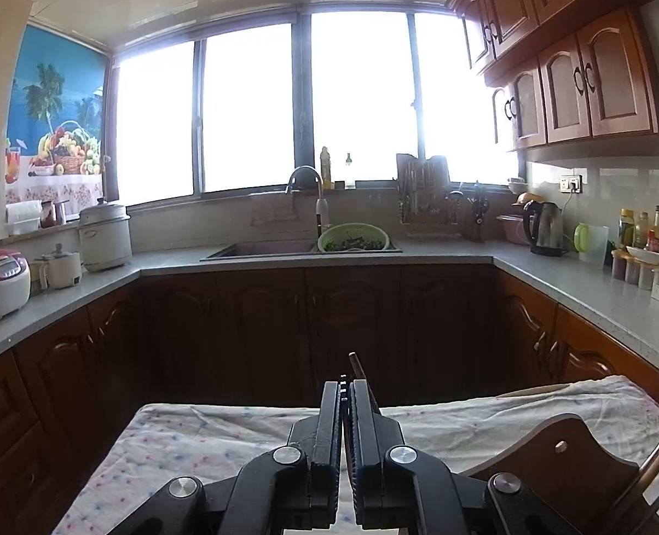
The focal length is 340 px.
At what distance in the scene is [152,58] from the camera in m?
1.78

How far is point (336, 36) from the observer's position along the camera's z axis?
68.50 inches

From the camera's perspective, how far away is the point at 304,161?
1.89 metres

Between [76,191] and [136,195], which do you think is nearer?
[76,191]

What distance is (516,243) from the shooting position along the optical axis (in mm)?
1472

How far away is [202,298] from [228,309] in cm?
11.5

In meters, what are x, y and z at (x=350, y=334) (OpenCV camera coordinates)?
(0.078, 0.255, 1.273)

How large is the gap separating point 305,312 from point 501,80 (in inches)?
60.12

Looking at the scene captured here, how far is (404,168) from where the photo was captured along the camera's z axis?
1.57m

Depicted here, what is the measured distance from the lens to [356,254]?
127.3 centimetres

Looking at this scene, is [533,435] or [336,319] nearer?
[533,435]

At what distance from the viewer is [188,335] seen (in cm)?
131.9

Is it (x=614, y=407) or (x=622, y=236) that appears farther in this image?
(x=622, y=236)

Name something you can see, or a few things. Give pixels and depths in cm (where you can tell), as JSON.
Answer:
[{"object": "thin brown utensil handle", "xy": [356, 365]}, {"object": "sink", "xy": [270, 249]}, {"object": "grey U-shaped counter", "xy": [576, 279], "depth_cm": 81.3}, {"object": "cloth-covered table", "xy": [248, 438], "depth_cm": 36.5}, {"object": "brown wooden utensil holder", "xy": [571, 471], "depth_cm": 10.8}]

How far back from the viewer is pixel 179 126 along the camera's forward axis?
1883 millimetres

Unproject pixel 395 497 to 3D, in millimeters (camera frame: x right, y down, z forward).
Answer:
(15, 52, 63)

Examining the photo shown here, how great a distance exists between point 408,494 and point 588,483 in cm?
13.0

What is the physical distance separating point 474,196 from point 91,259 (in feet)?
5.98
